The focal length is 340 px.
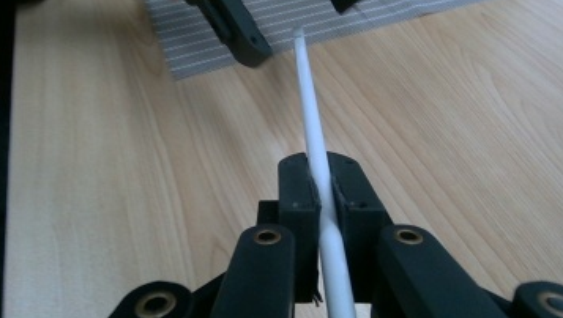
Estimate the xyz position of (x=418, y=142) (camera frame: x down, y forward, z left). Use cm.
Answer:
(-1.1, 22.0, -8.9)

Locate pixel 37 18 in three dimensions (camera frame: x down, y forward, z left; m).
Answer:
(-0.121, 0.294, 0.209)

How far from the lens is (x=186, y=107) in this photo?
0.768 feet

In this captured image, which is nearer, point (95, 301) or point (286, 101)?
point (95, 301)

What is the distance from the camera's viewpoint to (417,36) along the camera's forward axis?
287 millimetres

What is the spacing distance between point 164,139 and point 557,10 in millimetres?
369

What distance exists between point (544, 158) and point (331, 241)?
207mm

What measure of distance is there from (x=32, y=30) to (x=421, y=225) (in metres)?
0.331

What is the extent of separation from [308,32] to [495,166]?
17.5 centimetres

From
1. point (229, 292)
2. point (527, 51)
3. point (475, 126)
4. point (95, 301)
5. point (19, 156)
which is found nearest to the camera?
point (229, 292)

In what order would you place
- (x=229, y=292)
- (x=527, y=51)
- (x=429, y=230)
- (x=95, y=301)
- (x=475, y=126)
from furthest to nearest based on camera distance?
(x=527, y=51) > (x=475, y=126) > (x=429, y=230) > (x=95, y=301) > (x=229, y=292)

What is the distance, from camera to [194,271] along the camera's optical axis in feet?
0.557

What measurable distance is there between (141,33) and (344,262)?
0.276m

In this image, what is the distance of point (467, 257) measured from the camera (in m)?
0.176

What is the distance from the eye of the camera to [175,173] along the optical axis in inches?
7.99

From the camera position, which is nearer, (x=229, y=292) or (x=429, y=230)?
(x=229, y=292)

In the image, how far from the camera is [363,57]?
0.270 metres

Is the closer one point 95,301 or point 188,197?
point 95,301

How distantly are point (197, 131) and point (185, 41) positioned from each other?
0.097 metres

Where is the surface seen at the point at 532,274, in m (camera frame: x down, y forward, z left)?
(0.059, 0.171, -0.127)

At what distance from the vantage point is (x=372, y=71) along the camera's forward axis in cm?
26.0

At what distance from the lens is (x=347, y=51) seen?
0.274 m

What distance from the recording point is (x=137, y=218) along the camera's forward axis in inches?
7.31
